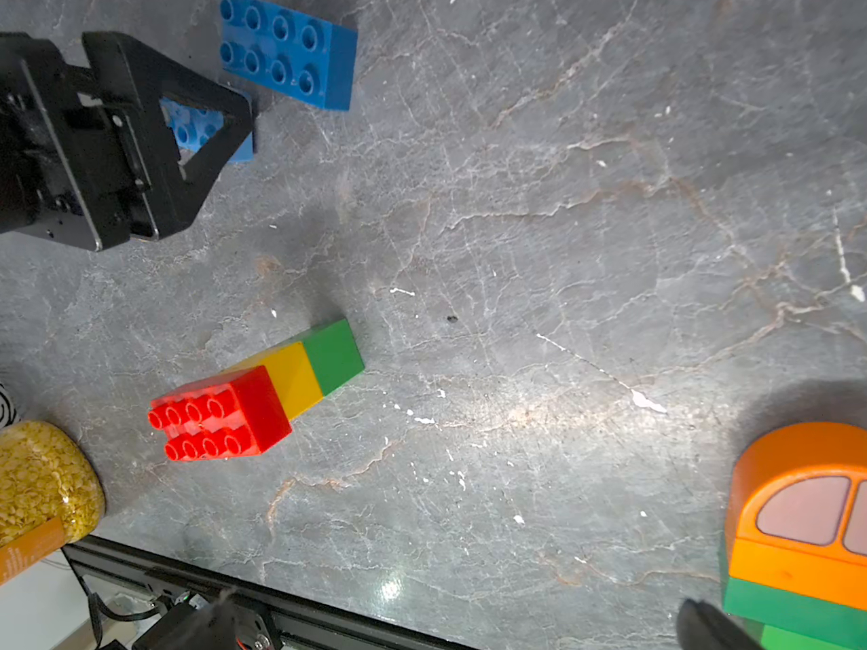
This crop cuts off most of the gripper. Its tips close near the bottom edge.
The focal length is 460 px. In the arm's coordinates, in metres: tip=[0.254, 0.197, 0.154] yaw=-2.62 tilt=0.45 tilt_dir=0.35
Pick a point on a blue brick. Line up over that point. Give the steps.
Blue brick: pixel (293, 53)
Where the gripper would land: (595, 369)
Offset right in the picture ~ -0.144 m
Offset up in the picture ~ 0.127 m
Picture right, in the arm's axes = (cos(yaw), sin(yaw)) = (cos(-2.62), sin(-2.62)) = (-0.867, -0.498)
Picture up, in the arm's axes = (-sin(yaw), cos(yaw)) = (0.498, -0.867)
Move = offset right * picture right + offset up * picture up = -0.144 * (-0.867, -0.498) + 0.127 * (0.498, -0.867) = (0.188, -0.038) m
New position = tip + move = (0.254, 0.197) + (0.188, -0.038) = (0.442, 0.159) m
Distance to move = sqrt(0.188**2 + (-0.038)**2) = 0.192 m
Lined up before moving (within 0.02 m)? 0.192 >= 0.02, so no
